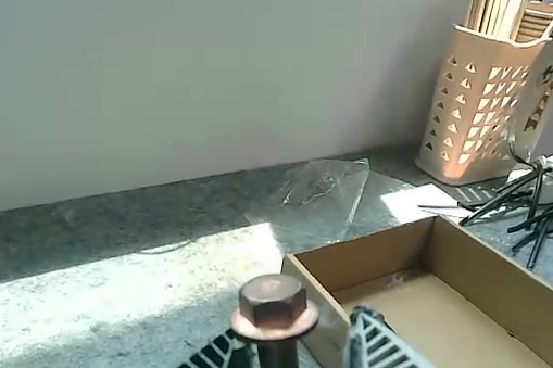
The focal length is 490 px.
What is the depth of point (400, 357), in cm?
9.6
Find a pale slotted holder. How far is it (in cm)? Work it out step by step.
Pixel: (497, 84)
Endpoints: (465, 182), (516, 42)
Size in the image = √((516 - 465)² + (182 - 42)²) = 149 px
Actual size ≈ 15.2 cm
Depth = focal length × actual size / size in the image = 490 × 15.2 / 149 = 50.0 cm
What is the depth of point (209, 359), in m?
0.114
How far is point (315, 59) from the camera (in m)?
0.510
